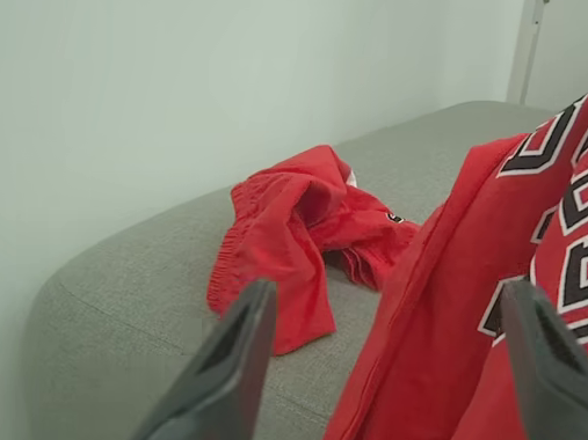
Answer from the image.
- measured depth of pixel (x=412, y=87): 1.218 metres
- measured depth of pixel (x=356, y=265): 0.480 metres
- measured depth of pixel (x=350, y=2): 0.935 metres
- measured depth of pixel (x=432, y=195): 0.679 metres
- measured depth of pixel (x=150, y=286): 0.502 metres
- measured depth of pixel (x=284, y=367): 0.413 metres
